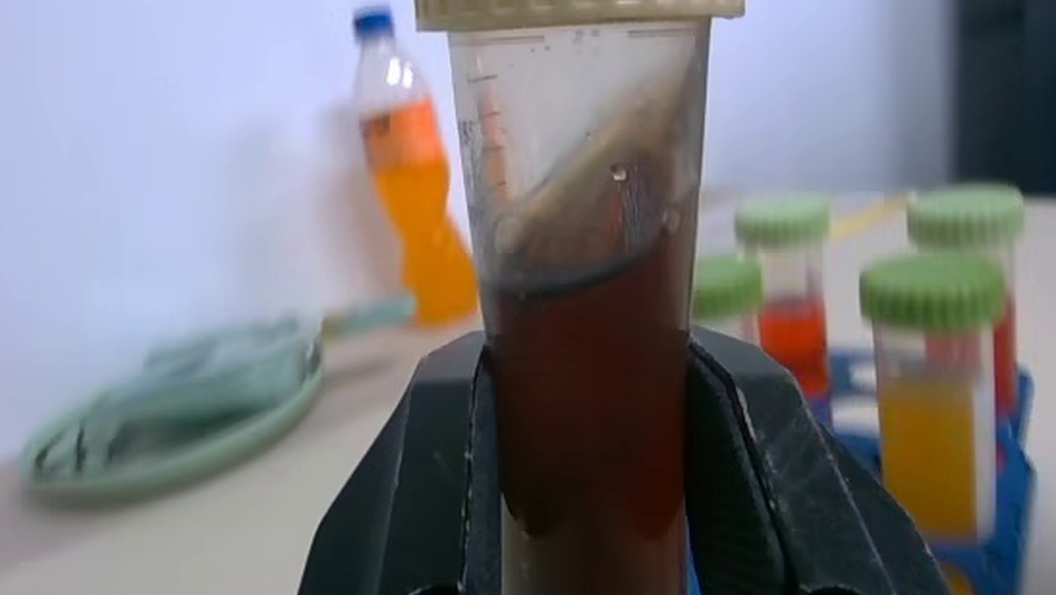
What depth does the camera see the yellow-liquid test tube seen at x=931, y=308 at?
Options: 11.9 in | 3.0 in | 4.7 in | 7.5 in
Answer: 7.5 in
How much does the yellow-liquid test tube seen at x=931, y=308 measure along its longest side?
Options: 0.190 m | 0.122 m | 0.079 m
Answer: 0.079 m
